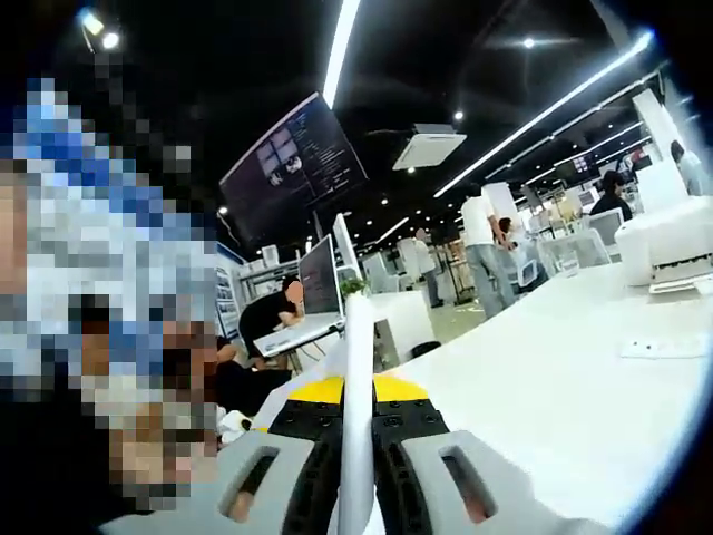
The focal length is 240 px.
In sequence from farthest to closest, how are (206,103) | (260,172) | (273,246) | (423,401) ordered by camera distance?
(273,246), (206,103), (260,172), (423,401)

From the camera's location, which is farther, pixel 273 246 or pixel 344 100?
pixel 273 246

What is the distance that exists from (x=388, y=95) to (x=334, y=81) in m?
0.97

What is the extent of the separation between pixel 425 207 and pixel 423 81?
348.0cm

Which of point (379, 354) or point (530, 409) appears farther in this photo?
point (379, 354)

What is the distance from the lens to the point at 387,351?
2.05m

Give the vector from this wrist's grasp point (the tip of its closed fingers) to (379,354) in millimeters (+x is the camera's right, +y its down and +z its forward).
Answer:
(195, 748, 2013)

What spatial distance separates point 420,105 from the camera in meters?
2.33

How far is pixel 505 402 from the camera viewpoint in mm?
247

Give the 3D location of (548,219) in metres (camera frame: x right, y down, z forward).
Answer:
(2.633, -0.719, 2.379)

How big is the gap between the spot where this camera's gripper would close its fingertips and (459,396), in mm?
290

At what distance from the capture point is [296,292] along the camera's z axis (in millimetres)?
2440

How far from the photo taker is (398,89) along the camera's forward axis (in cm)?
201.5

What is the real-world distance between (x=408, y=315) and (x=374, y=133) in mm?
2364

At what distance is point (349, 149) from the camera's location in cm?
62.8

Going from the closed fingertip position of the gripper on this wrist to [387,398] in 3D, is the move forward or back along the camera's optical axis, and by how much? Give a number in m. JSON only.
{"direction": "back", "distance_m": 0.042}

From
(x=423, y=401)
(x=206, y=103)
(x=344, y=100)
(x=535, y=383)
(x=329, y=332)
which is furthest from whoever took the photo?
(x=344, y=100)

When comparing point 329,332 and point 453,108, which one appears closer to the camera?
point 329,332

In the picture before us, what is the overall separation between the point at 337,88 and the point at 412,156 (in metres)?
1.85

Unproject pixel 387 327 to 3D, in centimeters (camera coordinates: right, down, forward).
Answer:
(25.3, 48.2, 196.7)

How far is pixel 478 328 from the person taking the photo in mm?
599

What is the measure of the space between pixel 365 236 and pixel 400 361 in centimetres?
368.7

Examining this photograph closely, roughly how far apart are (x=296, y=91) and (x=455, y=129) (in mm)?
2202

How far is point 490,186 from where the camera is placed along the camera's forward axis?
16.940 ft

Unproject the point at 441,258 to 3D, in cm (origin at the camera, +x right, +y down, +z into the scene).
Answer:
(188.4, -29.3, 502.9)

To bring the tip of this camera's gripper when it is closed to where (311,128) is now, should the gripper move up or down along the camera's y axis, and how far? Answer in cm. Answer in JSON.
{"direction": "up", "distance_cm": 50.9}

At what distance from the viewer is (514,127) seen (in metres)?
2.83
